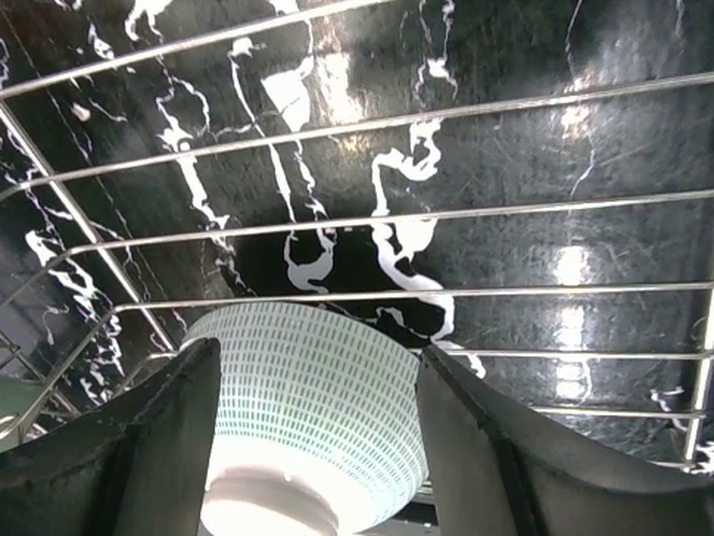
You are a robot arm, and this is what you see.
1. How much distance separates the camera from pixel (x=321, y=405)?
Around 182 millimetres.
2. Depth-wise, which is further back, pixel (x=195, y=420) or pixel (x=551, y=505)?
Pixel (x=195, y=420).
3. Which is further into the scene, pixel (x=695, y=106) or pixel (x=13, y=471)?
Pixel (x=695, y=106).
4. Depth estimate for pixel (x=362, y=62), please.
Around 162 millimetres.
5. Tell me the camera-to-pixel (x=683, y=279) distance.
Around 188 millimetres.
